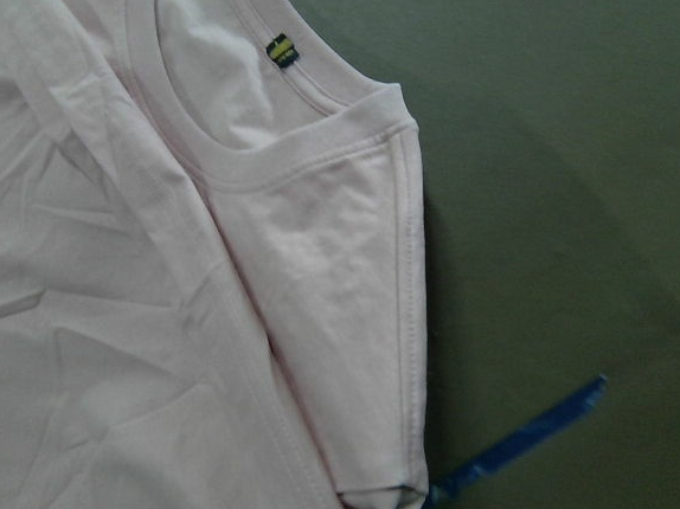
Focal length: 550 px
How far apart are pixel (x=174, y=452) and pixel (x=423, y=214) in real space, point to point (mm)?

Pixel (x=174, y=452) and pixel (x=423, y=214) are 158 mm apart.

what is distance of pixel (x=104, y=285) to the camera
(Unit: mm)

The range from the camera to pixel (x=104, y=285) is 266 mm.

If I'm looking through this camera, how far away is pixel (x=174, y=452) (mm)?

In this image, the depth of pixel (x=174, y=452) is roughly 252 mm.

Pixel (x=468, y=304) is how far from the camera (mm)?

The camera is separated from pixel (x=468, y=304) by 244 mm.

